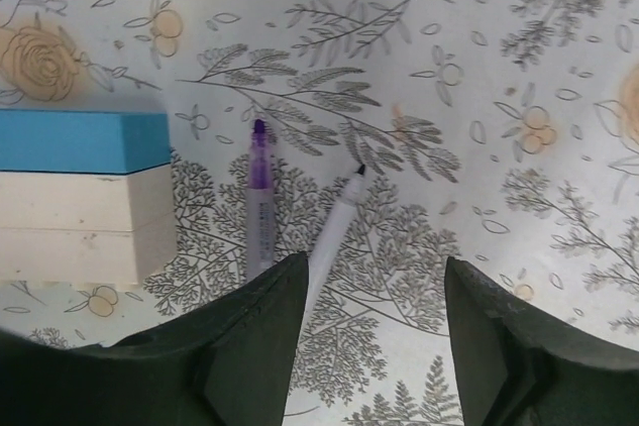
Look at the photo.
Q1. With respect to the purple-tipped pen at x=260, y=206, is the blue-and-cream toy block at x=50, y=212 on the right or the left as seen in the photo?
A1. left

Q2. Hey, if I nudge the gripper 2 inches forward, are the fingertips going to end up past the black-tipped pen at x=337, y=216?
A2. yes

Q3. Quick check: is the black-tipped pen at x=337, y=216 within 0.98 inches of the gripper's aim line?
A3. yes

